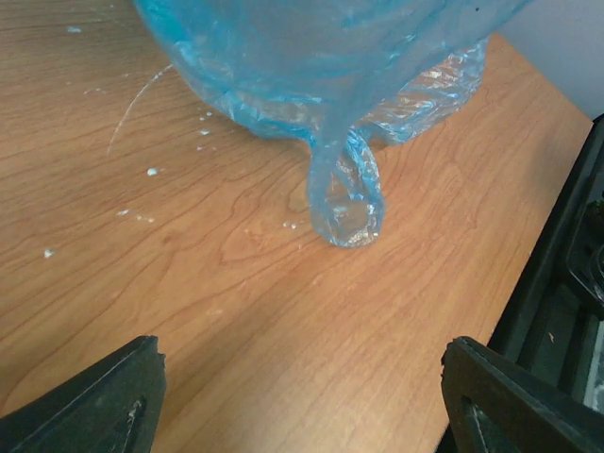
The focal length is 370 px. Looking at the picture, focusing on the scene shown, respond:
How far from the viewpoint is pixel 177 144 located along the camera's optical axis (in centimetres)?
19.5

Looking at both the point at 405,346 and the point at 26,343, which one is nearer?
the point at 26,343

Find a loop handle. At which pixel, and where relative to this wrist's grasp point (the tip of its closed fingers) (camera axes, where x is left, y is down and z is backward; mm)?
(347, 193), offset (-29, -56, -134)

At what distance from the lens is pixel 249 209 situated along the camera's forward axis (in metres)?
0.193

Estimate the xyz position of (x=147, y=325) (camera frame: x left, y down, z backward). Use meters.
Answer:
(0.060, 0.038, -0.145)

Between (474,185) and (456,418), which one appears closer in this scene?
(456,418)

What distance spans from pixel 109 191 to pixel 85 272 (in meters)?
0.040

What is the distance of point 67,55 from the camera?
0.194m

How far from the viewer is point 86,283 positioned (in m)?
0.143

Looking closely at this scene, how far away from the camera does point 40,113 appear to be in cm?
17.1

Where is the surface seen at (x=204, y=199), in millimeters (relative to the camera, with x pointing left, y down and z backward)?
(47, -14, -185)

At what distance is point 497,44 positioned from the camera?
0.490m

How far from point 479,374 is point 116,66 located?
22.4cm

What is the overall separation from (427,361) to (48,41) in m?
0.262

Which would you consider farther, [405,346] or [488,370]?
[405,346]

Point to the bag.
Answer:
(321,66)

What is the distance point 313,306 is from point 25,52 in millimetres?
192

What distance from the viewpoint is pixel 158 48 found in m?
0.224

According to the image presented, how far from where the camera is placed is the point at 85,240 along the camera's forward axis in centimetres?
15.1
